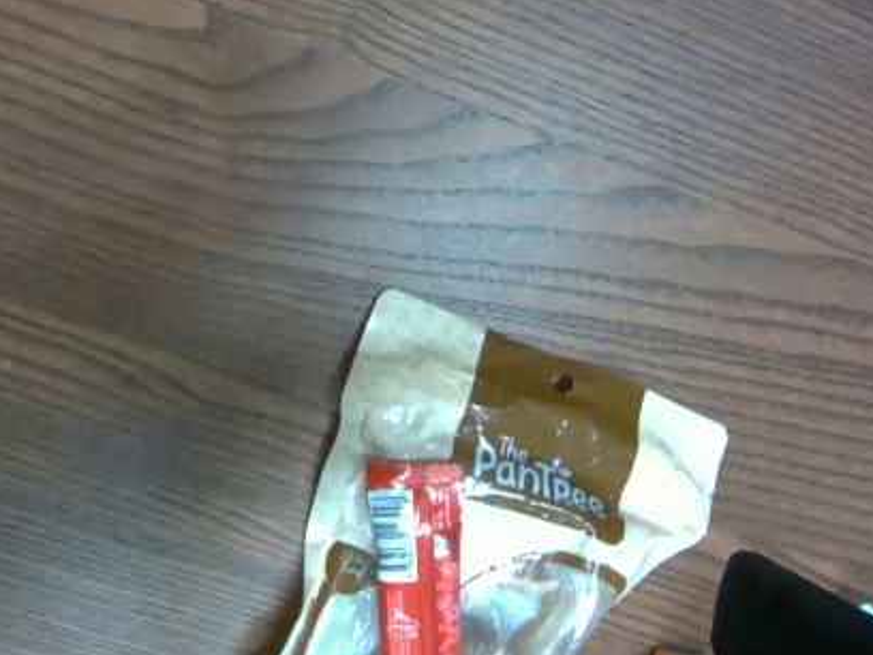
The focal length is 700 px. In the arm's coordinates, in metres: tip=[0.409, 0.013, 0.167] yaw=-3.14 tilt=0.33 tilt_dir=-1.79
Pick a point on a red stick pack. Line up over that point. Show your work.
Red stick pack: at (414, 489)
Where the gripper would land: (302, 371)
Gap right in the picture ≈ 0.039 m
Gap up in the picture ≈ -0.036 m
Picture right, in the arm's axes = (cos(yaw), sin(yaw)) = (cos(-3.14), sin(-3.14)) = (-1.000, -0.002)
Picture up, in the arm's axes = (-sin(yaw), cos(yaw)) = (0.002, -1.000)
Move = gap right · picture right + gap up · picture up = 0.039 · (-1.000, -0.002) + (-0.036) · (0.002, -1.000) = (-0.039, 0.036) m
New position = tip + move = (0.409, 0.013) + (-0.039, 0.036) = (0.370, 0.049) m
Length of the move = √((-0.039)² + 0.036²) = 0.053 m
Lined up before the move (within 0.02 m)? 0.053 ≥ 0.02, so no
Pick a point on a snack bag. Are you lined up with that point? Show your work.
Snack bag: at (585, 457)
Where the gripper would land: (302, 371)
Gap right in the picture ≈ 0.104 m
Gap up in the picture ≈ -0.028 m
Picture right, in the arm's axes = (cos(yaw), sin(yaw)) = (cos(-3.14), sin(-3.14)) = (-1.000, -0.002)
Picture up, in the arm's axes = (-sin(yaw), cos(yaw)) = (0.002, -1.000)
Move = gap right · picture right + gap up · picture up = 0.104 · (-1.000, -0.002) + (-0.028) · (0.002, -1.000) = (-0.104, 0.028) m
New position = tip + move = (0.409, 0.013) + (-0.104, 0.028) = (0.305, 0.041) m
Length of the move = √((-0.104)² + 0.028²) = 0.108 m
Lined up (within 0.02 m)? 0.108 ≥ 0.02, so no
